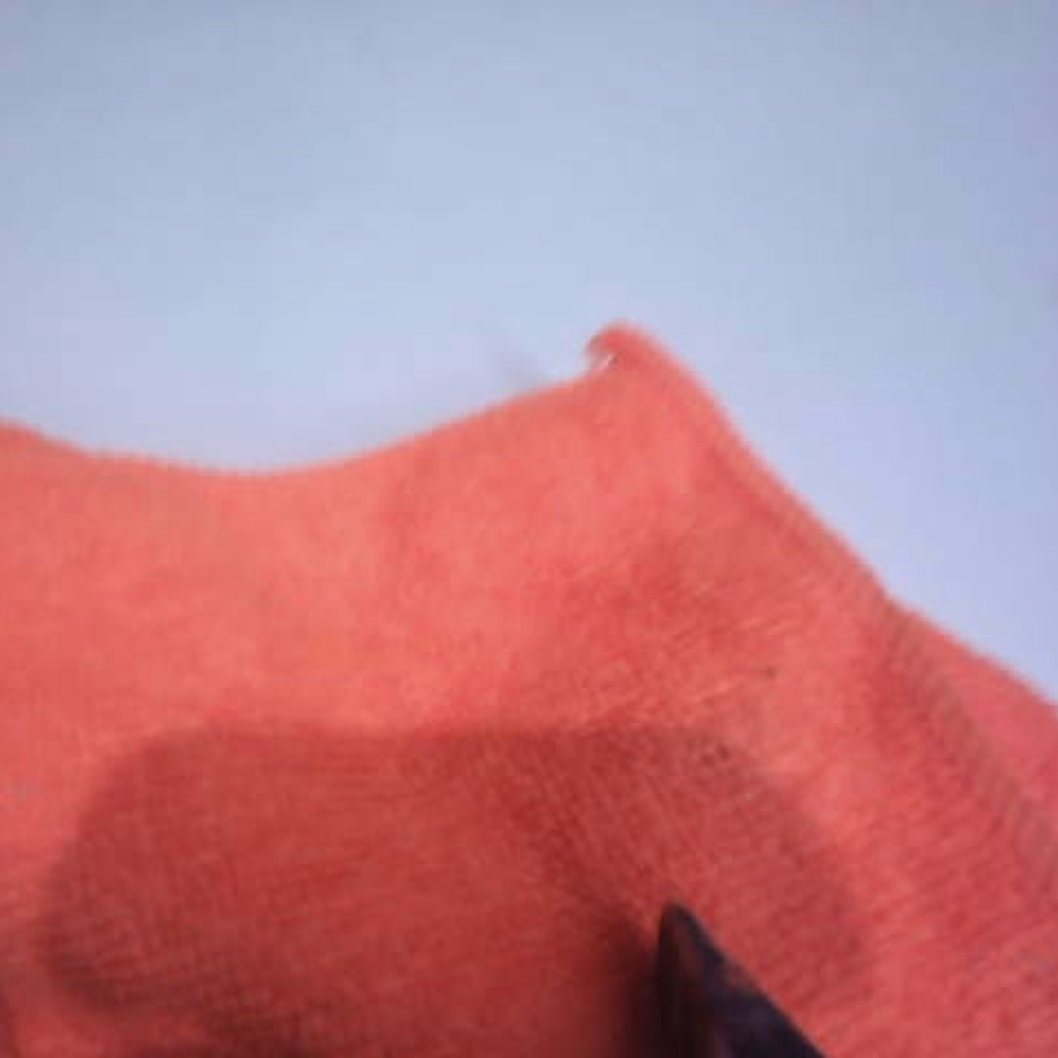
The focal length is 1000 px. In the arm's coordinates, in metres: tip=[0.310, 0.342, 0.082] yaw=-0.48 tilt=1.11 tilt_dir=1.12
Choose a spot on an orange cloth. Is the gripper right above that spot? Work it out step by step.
Orange cloth: at (342, 759)
Where the gripper would land: (315, 941)
Gap right in the picture ≈ 0.001 m
Gap up in the picture ≈ 0.022 m
Picture right, in the arm's axes = (cos(yaw), sin(yaw)) = (cos(-0.48), sin(-0.48)) = (0.887, -0.462)
Picture up, in the arm's axes = (-sin(yaw), cos(yaw)) = (0.462, 0.887)
Move = gap right × picture right + gap up × picture up = 0.001 × (0.887, -0.462) + 0.022 × (0.462, 0.887) = (0.011, 0.019) m
Target = tip + move = (0.310, 0.342) + (0.011, 0.019) = (0.321, 0.361) m
Length of the move = √(0.011² + 0.019²) = 0.022 m
Lined up (within 0.02 m)? 0.022 ≥ 0.02, so no
